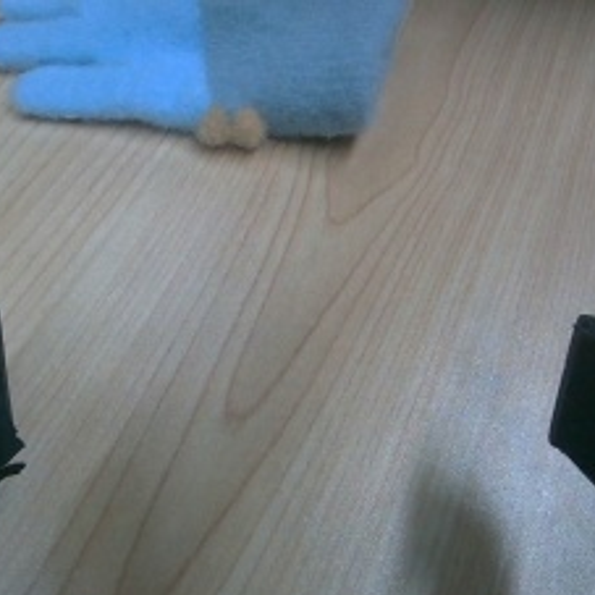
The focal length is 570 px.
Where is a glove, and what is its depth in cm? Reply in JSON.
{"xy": [234, 72], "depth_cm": 15.1}
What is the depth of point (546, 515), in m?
0.105
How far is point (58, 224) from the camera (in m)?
0.145
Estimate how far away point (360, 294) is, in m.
0.132
